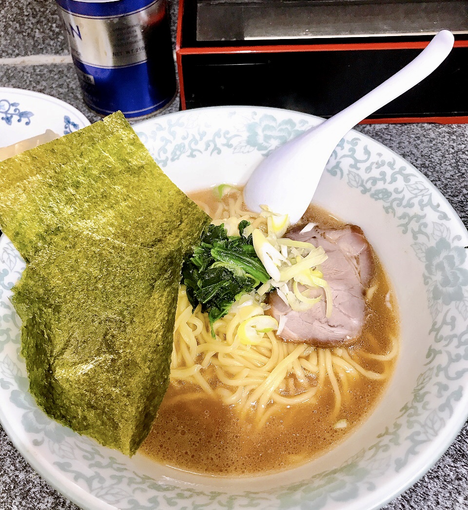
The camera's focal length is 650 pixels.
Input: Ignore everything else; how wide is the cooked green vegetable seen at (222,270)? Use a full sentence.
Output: To grasp the cooked green vegetable seen at (222,270), the gripper must open about 4.6 cm.
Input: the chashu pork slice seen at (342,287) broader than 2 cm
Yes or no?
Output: Yes
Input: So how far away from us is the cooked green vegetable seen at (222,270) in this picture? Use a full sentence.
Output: The depth of the cooked green vegetable seen at (222,270) is 30.2 cm.
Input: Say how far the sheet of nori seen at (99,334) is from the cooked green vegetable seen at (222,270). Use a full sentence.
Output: The Euclidean distance from the sheet of nori seen at (99,334) to the cooked green vegetable seen at (222,270) measures 6.4 cm.
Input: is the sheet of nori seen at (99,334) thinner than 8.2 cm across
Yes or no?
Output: Yes
